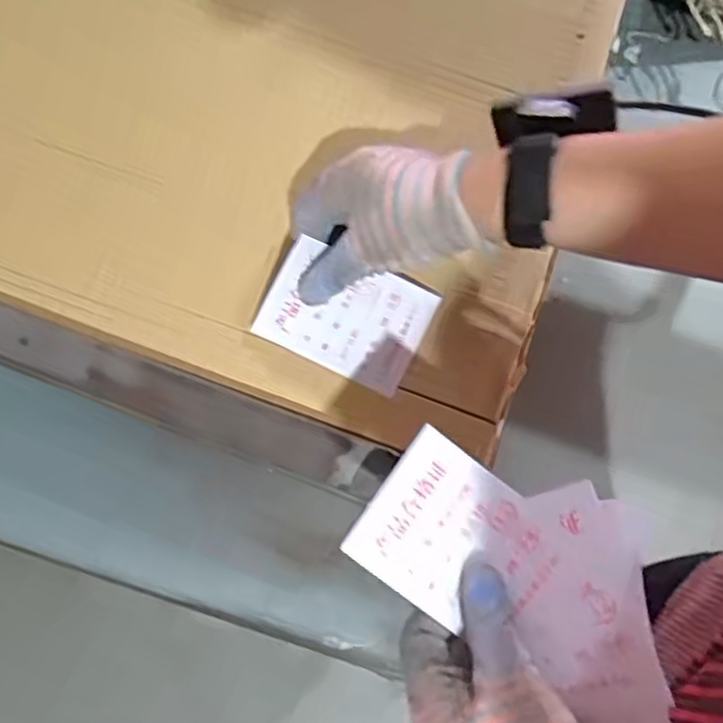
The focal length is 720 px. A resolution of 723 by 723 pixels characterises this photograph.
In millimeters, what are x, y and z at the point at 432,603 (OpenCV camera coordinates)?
(36, 122, 363)

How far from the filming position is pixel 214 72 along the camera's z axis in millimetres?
608

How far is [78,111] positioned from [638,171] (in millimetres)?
502

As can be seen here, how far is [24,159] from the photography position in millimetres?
660

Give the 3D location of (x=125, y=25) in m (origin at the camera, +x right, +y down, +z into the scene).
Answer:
(-0.194, -0.277, 0.593)

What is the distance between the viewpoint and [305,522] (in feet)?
1.744

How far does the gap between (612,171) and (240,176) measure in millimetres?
391

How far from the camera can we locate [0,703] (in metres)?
1.657

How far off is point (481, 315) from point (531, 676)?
240mm

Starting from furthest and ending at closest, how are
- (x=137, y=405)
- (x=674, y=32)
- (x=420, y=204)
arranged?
(x=674, y=32) → (x=137, y=405) → (x=420, y=204)

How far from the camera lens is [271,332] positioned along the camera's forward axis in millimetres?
483

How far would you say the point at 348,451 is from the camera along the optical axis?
458 millimetres

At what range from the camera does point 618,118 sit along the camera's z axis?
0.407m

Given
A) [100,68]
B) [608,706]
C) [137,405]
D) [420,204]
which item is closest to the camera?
[608,706]

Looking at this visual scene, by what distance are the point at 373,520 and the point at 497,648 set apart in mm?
84

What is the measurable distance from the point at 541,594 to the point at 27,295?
385 millimetres

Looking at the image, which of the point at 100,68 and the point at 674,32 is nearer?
the point at 100,68

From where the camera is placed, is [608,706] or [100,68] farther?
[100,68]

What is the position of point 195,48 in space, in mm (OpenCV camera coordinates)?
(-138, -260, 598)

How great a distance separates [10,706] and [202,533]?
1.493m

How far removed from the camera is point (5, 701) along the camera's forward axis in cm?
166.5

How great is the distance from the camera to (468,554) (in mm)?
369

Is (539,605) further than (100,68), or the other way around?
(100,68)
